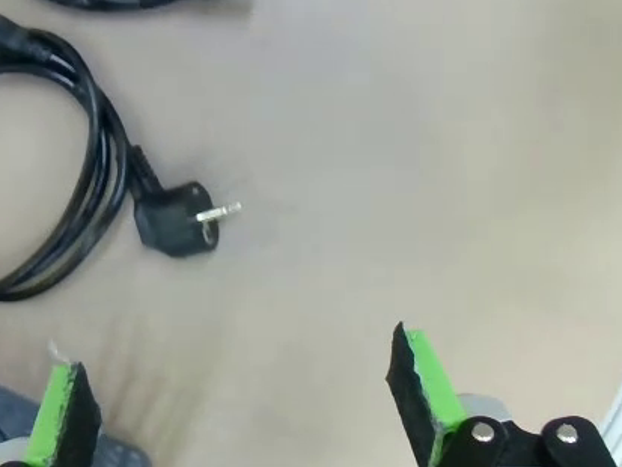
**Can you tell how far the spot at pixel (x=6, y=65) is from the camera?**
10.1in

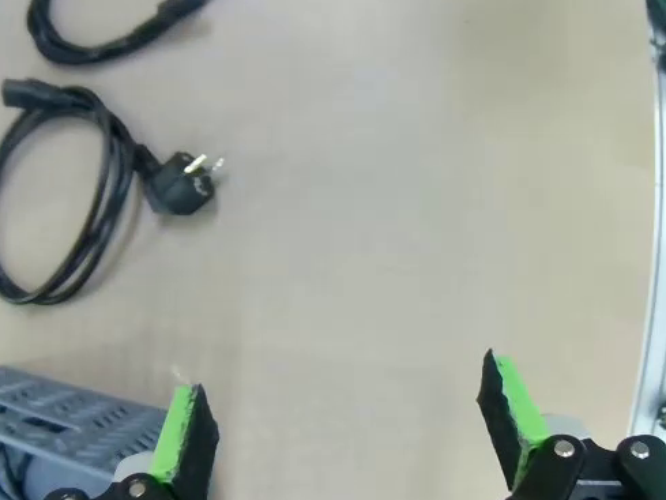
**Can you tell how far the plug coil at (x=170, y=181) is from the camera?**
11.5in

